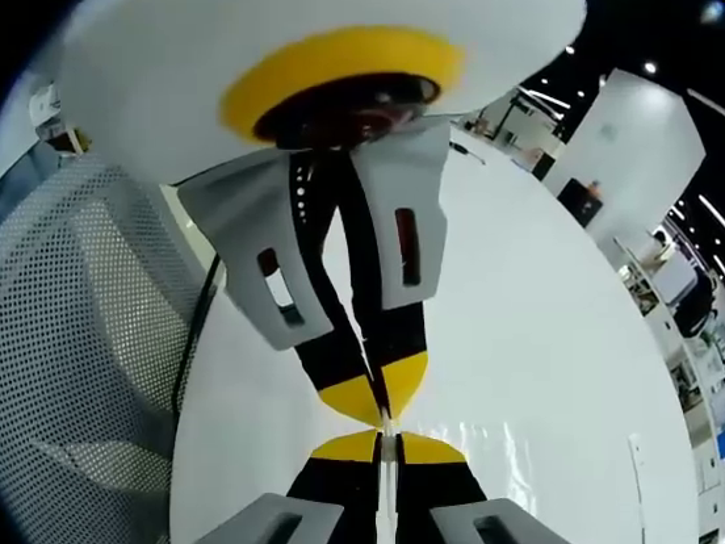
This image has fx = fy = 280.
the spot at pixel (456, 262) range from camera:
374 millimeters
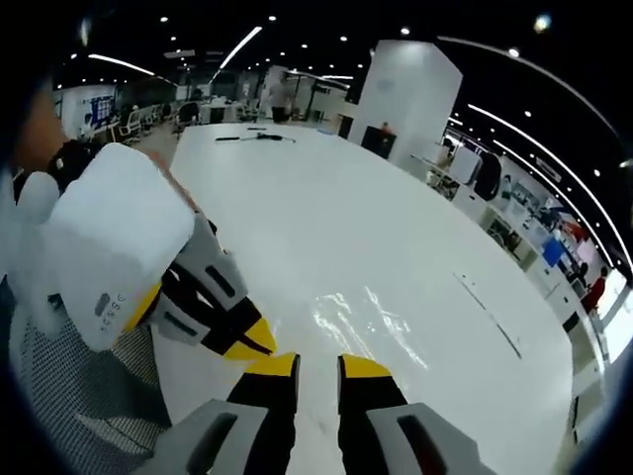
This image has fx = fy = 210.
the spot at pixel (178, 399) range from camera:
132 millimeters
